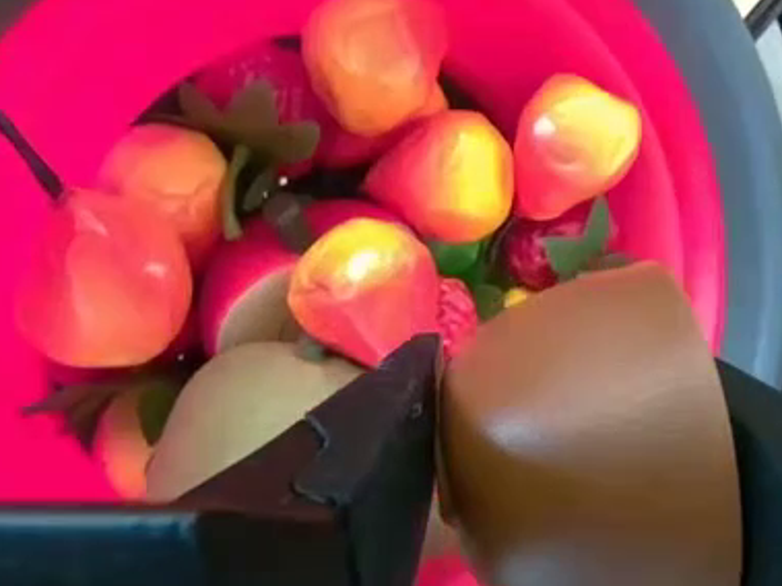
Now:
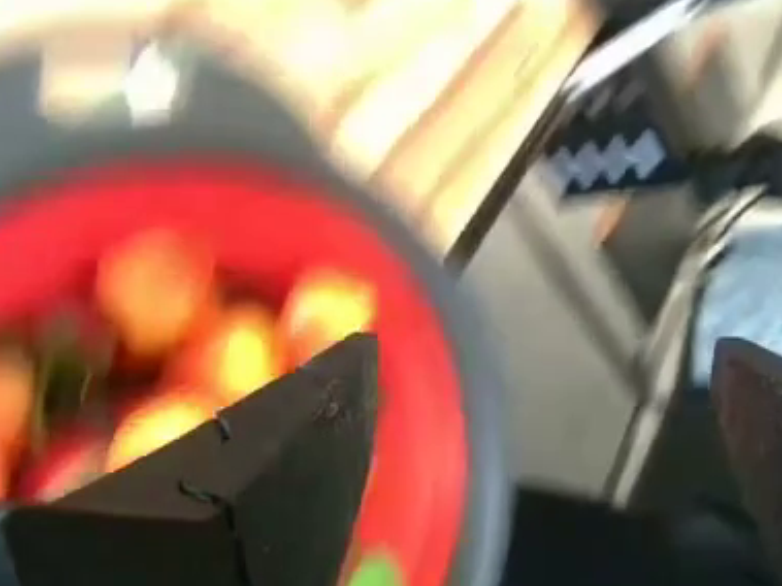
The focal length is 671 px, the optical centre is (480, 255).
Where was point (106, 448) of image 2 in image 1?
[297, 259]
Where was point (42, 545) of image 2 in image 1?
on the gripper
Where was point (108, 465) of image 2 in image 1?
[303, 275]
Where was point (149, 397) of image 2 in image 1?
[354, 202]
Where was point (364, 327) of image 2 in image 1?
[629, 149]
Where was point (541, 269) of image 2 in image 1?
hidden
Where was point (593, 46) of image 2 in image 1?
out of view
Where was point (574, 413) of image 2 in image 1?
hidden
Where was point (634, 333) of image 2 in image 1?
out of view
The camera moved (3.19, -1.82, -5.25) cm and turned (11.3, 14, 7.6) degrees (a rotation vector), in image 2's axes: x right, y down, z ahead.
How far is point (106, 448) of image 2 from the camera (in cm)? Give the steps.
Same point in image 1: (297, 259)
Lens distortion: small
Corrected for the turn = (297, 259) rotated by (-11.3, -14, -7.6) degrees = (108, 441)
Disparity in y = 441 − 448 = -7 px, too small to triangulate
Depth by eye ≈ 17.9 cm
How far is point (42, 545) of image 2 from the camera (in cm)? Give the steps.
Same point in image 1: it moves with the camera, so can't triangulate
Depth by eye ≈ 3.7 cm
